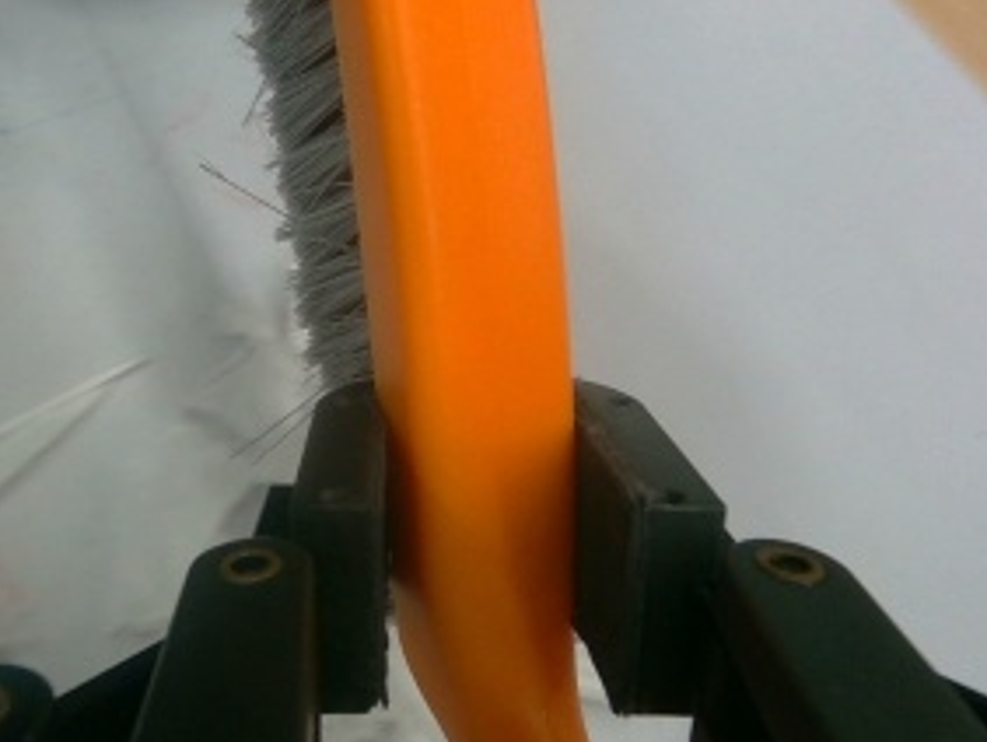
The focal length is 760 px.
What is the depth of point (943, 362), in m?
0.249
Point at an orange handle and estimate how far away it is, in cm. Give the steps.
Pixel: (460, 313)
Endpoints: (385, 412), (573, 392)
Span in pixels = sqrt((573 - 385)^2 + (412 - 392)^2) = 189 px
Real span ≈ 2.2 cm
Depth = focal length * real span / span in pixels = 760 * 2.2 / 189 = 8.8 cm
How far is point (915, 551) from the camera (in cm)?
22.4
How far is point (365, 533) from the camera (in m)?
0.074
